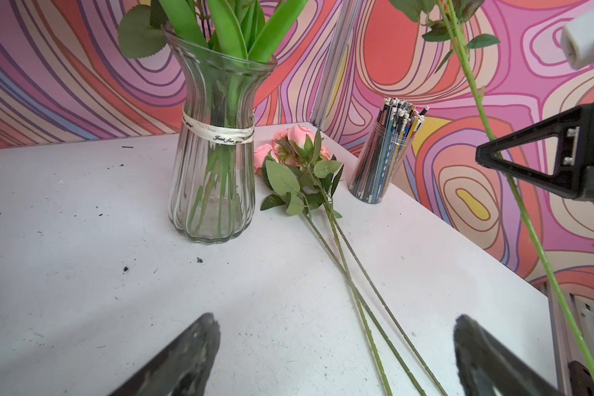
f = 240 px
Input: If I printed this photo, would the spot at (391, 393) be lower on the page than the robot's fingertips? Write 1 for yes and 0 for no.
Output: 1
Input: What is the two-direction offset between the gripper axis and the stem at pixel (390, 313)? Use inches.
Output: 3.1 to the right and 7.5 down
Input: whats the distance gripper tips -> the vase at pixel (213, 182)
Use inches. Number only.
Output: 8.7
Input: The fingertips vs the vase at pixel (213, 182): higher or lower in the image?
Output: lower
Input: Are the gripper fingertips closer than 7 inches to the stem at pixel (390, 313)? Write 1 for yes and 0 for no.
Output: 0
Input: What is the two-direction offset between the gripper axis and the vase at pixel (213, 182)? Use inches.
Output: 5.1 to the left and 0.8 down
